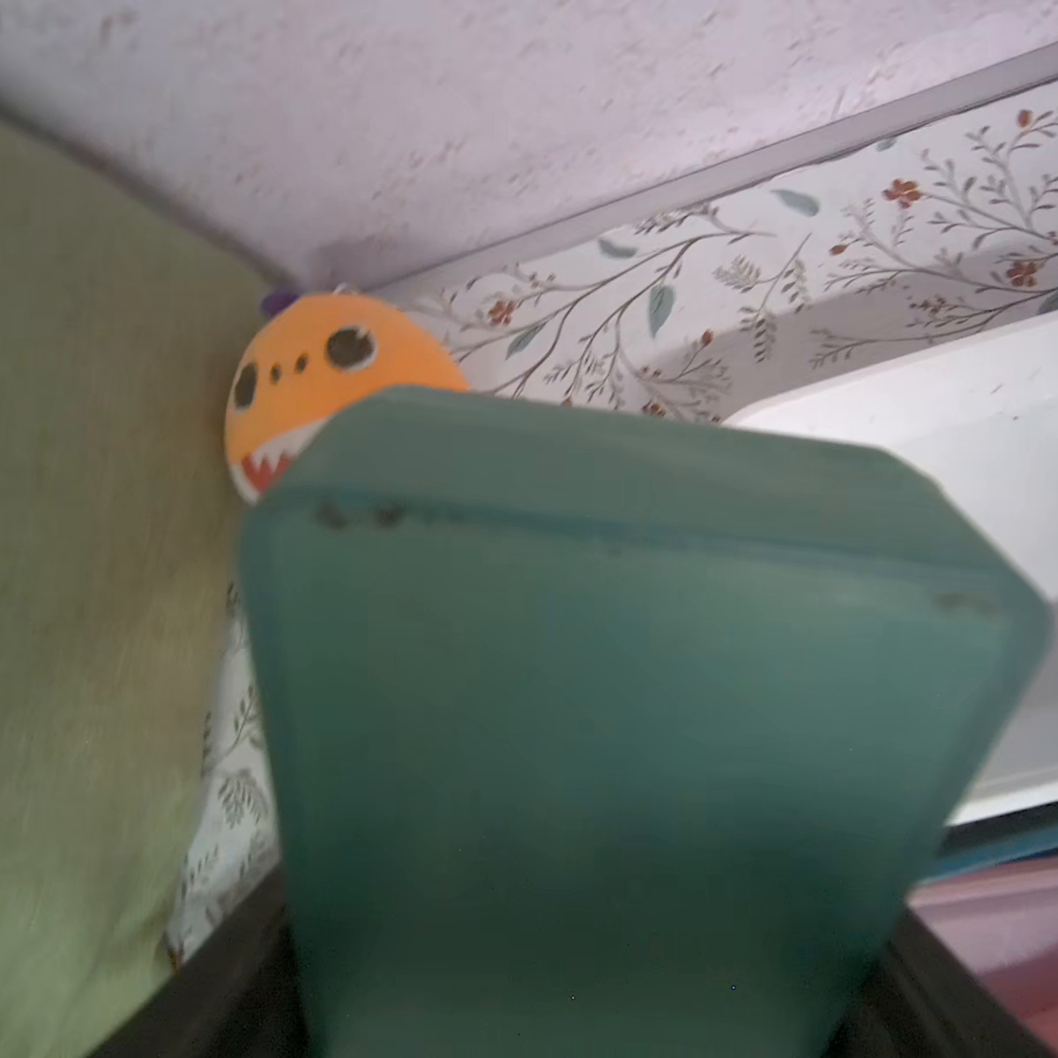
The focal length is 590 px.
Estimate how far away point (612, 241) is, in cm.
34.7
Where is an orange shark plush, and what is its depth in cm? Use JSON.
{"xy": [336, 346], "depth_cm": 25.0}
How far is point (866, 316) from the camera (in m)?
0.31
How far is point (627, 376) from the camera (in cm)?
32.7
